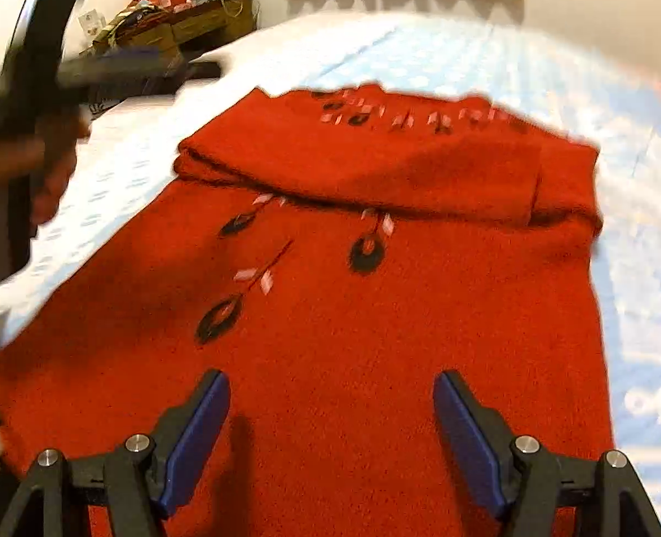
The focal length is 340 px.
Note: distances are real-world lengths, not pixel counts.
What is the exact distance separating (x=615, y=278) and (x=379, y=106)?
30.5cm

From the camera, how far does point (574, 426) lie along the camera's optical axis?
9.8cm

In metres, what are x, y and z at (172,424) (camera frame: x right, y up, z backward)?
(-0.042, -0.041, -0.077)

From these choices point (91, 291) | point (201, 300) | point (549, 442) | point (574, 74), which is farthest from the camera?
point (574, 74)

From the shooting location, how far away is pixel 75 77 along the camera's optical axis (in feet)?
0.36

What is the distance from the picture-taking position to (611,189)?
24.3 cm

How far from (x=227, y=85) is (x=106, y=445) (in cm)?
60.8

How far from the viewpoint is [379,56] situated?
55.3cm

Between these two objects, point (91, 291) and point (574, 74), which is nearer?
point (91, 291)

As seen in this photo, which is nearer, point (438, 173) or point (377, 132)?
point (438, 173)

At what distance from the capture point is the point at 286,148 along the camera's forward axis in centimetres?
28.9

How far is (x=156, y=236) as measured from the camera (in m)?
0.24

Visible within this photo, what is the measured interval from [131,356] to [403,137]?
0.942 feet

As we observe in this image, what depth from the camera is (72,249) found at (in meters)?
0.27

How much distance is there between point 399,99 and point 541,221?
256mm

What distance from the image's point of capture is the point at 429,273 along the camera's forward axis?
17.4cm

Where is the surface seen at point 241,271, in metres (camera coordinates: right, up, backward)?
(-0.053, -0.002, -0.196)

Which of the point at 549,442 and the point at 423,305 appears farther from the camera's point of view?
the point at 423,305

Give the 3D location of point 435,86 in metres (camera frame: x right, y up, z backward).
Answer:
(0.147, 0.257, -0.414)

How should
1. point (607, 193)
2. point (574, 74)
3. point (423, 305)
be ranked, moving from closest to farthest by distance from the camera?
point (423, 305)
point (607, 193)
point (574, 74)

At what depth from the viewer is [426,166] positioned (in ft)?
0.77

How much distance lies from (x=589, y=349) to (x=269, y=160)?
0.868 ft

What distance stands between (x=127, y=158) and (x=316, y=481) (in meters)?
0.47
